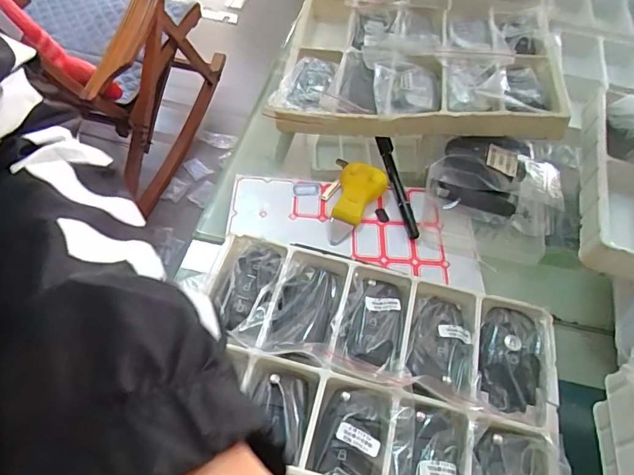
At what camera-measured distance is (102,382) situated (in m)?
0.13

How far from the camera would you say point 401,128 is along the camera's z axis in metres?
0.41

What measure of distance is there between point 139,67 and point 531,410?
1279mm

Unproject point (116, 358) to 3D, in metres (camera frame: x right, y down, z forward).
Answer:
(-0.057, 0.034, 0.136)

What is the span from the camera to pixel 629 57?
0.53m

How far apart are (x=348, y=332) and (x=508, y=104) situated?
0.23 metres

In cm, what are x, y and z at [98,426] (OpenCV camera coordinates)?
(-5.8, 5.0, 12.8)

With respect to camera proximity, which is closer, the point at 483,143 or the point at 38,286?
the point at 38,286

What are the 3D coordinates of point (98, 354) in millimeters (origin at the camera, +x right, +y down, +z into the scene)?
(-63, 33, 137)

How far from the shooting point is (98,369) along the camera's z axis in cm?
13.5

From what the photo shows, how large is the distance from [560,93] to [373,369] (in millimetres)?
280

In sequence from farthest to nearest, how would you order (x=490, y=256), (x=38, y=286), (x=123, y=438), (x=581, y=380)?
(x=490, y=256) > (x=581, y=380) > (x=38, y=286) > (x=123, y=438)

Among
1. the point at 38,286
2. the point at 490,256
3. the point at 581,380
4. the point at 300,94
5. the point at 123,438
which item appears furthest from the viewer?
the point at 300,94

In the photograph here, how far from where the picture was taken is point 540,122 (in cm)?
38.1

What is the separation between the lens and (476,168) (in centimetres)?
38.3

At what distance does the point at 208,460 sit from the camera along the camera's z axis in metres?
0.12

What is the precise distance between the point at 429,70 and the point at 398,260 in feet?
0.62

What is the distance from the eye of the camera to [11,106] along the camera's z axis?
0.20 m

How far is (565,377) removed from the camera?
339mm

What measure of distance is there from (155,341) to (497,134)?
1.114 feet

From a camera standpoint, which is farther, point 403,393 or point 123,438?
point 403,393

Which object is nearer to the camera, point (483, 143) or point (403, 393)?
point (403, 393)

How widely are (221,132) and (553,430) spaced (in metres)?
1.58
